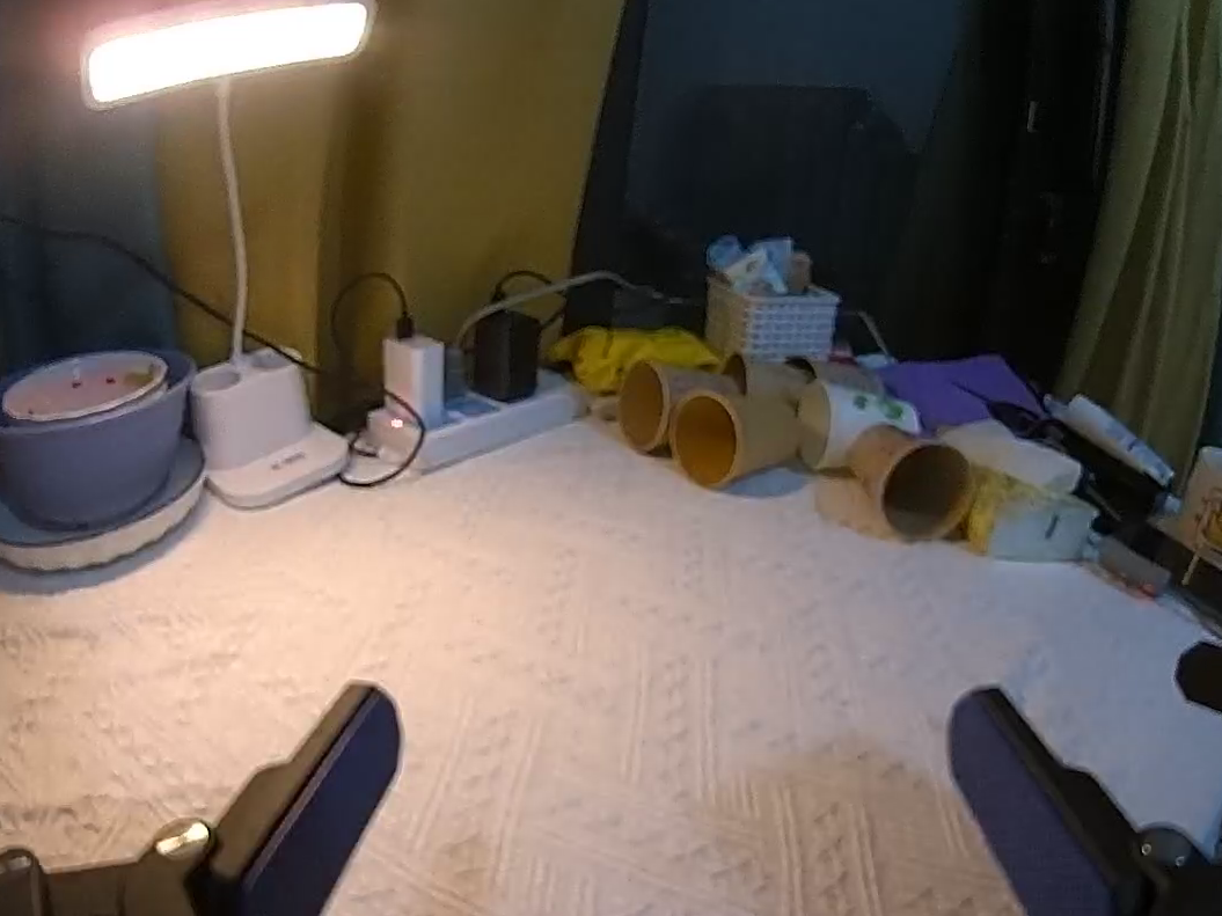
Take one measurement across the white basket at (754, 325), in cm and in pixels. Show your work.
Actual size ≈ 12.0 cm
Edges: (707, 317), (834, 327)
Size in pixels = √((834 − 707)² + (327 − 317)²) = 127 px
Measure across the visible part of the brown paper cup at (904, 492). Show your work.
Actual size ≈ 6.7 cm
Edges: (892, 530), (921, 440)
Size in pixels = √((921 − 892)² + (530 − 440)²) = 95 px
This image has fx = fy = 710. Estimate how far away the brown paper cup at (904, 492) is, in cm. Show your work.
Depth = focal length × actual size ÷ size in pixels = 710 × 6.7 ÷ 95 = 50.1 cm
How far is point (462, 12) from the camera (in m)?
0.404
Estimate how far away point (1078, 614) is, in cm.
40.1
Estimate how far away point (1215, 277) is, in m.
0.893
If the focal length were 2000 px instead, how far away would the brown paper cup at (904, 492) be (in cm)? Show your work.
Depth = focal length × actual size ÷ size in pixels = 2000 × 6.7 ÷ 95 = 141.1 cm
